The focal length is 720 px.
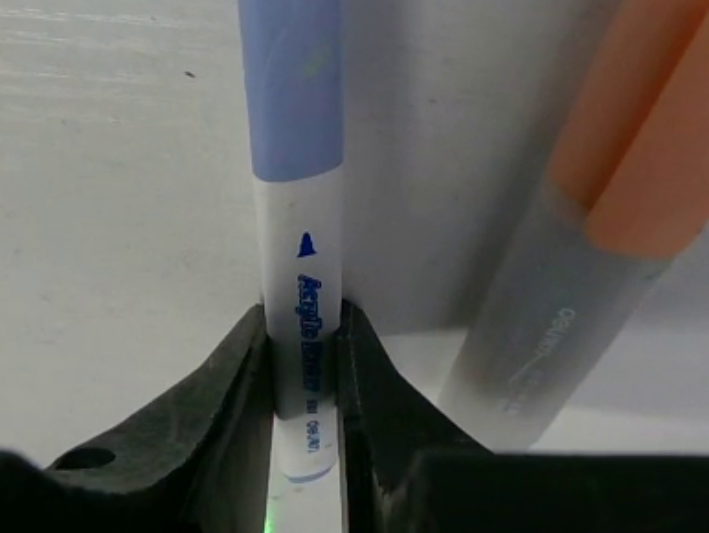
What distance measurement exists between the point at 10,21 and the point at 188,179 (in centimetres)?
3.6

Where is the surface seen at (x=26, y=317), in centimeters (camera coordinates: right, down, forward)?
(-7.4, 1.1, 16.2)

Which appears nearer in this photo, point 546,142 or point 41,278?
point 546,142

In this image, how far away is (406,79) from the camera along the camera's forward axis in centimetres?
10.0

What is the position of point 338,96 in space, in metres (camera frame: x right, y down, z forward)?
(-0.002, -0.022, 0.092)

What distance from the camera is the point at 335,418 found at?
0.465ft

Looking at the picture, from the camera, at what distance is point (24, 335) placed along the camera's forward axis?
0.169 meters

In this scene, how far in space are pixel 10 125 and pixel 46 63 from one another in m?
0.017

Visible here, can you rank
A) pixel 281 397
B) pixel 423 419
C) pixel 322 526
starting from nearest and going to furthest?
1. pixel 423 419
2. pixel 281 397
3. pixel 322 526

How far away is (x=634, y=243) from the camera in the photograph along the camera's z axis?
0.319 ft

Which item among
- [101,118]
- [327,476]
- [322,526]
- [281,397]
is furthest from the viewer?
[322,526]

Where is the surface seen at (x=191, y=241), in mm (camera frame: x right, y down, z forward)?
(-30, -5, 134)

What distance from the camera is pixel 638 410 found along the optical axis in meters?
0.164

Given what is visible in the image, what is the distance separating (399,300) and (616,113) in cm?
6.6

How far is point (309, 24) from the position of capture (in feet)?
0.263

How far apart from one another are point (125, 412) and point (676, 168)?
0.156m

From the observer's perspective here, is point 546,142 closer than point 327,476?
Yes

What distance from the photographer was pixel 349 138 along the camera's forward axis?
0.360 feet

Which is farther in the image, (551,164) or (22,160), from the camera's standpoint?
(22,160)

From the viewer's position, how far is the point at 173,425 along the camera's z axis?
8.7 centimetres

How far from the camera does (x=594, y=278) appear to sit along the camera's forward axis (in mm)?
108

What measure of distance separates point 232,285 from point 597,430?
0.094 metres
